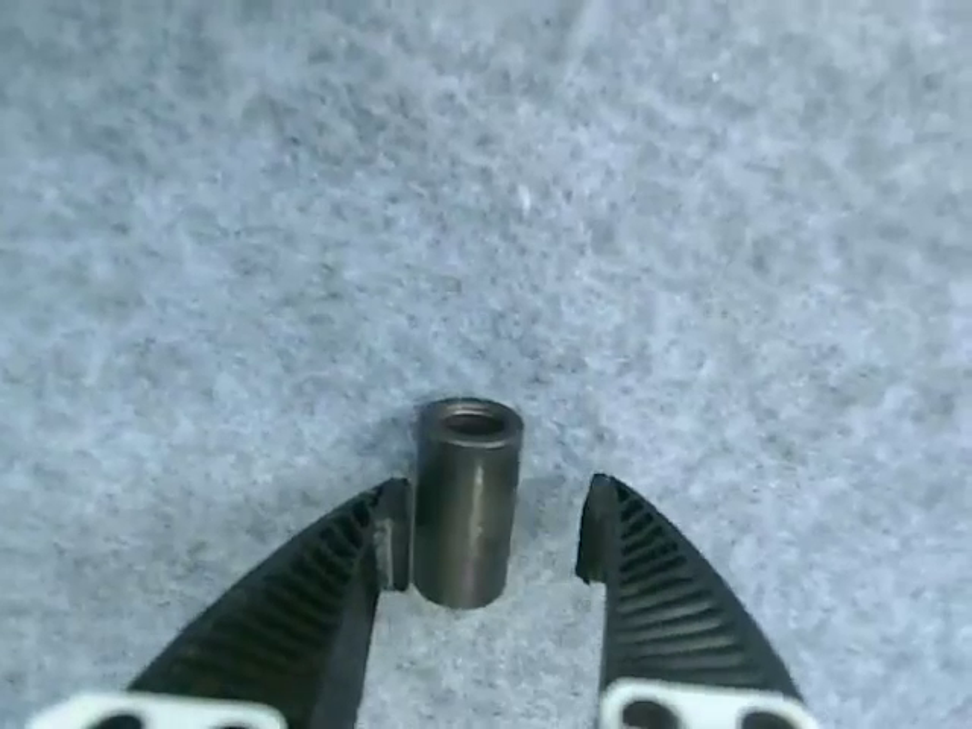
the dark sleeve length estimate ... 3.4 cm
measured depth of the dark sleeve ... 10.6 cm
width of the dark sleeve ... 1.6 cm
